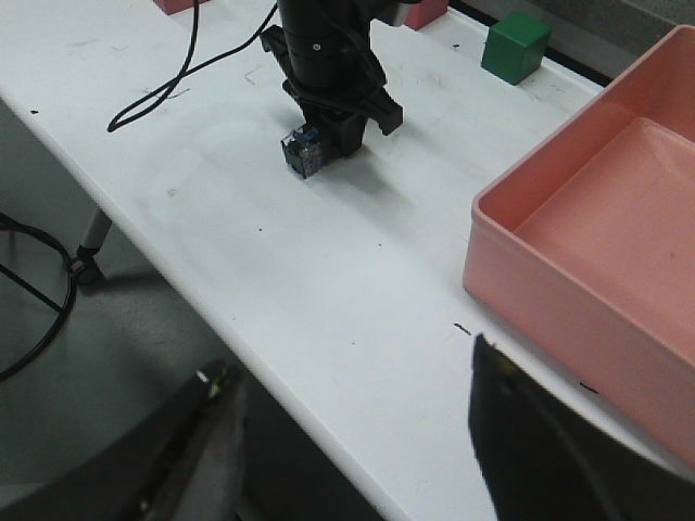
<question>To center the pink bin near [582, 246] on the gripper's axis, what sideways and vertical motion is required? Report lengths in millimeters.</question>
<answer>It's 198 mm to the right and 89 mm down in the gripper's frame.</answer>
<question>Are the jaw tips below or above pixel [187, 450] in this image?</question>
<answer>The jaw tips appear above pixel [187, 450] in the image.</answer>
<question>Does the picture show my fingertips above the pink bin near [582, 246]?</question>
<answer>No.</answer>
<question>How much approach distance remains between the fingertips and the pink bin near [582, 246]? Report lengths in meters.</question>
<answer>That'd be 0.333 m.</answer>
